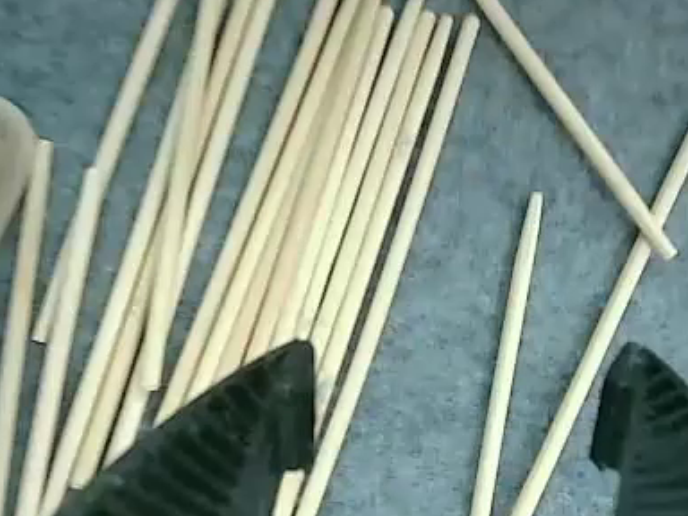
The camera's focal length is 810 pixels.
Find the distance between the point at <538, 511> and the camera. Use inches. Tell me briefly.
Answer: Relative to the camera, the point at <538, 511> sits at a depth of 9.9 inches.
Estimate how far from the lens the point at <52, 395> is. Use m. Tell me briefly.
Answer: The estimated depth of the point at <52, 395> from the camera is 0.244 meters.
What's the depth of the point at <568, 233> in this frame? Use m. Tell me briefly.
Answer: Seen from the camera, the point at <568, 233> lies at a depth of 0.272 meters.
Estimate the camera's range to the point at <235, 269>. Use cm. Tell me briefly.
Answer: The point at <235, 269> has a depth from the camera of 26.0 centimeters.
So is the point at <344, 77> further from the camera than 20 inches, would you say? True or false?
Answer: false
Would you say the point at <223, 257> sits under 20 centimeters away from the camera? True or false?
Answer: false
